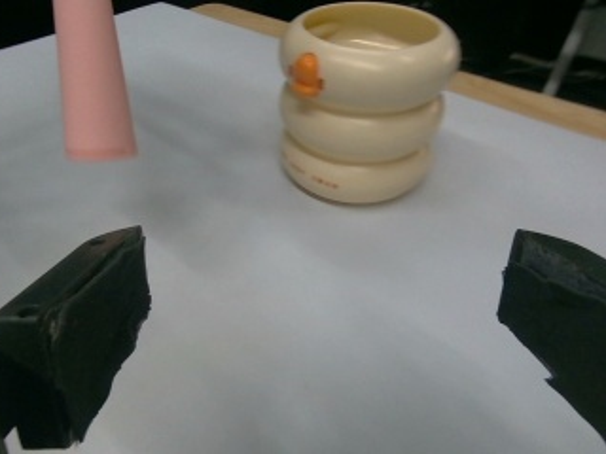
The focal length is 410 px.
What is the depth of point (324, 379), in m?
0.186
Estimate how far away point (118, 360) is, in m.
0.077
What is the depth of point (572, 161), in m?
0.301
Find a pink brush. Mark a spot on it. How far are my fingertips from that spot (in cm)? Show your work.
Where the fingertips would meet: pixel (314, 250), depth ≈ 11.2 cm
Pink brush: pixel (99, 131), depth ≈ 16.8 cm
Ahead = object depth - fingertip depth = 16.8 - 11.2 = 5.6 cm
Right of the fingertips ≈ -8.4 cm
Down from the fingertips ≈ -4.5 cm
Distance = √(ahead² + right² + down²) = √(5.6² + (-8.4)² + (-4.5)²) = 11.1 cm
